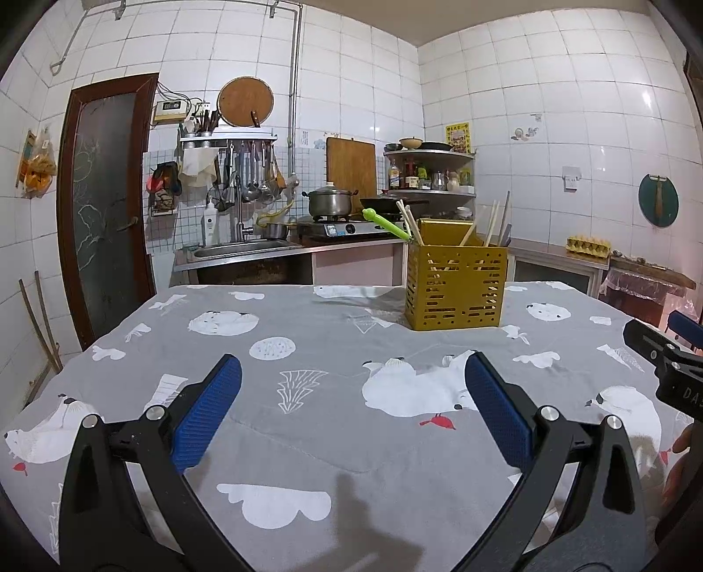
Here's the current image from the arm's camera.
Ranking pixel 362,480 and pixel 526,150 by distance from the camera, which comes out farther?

pixel 526,150

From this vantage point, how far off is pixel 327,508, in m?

0.13 m

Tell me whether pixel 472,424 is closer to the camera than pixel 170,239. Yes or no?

yes

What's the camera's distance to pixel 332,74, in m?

1.62 m

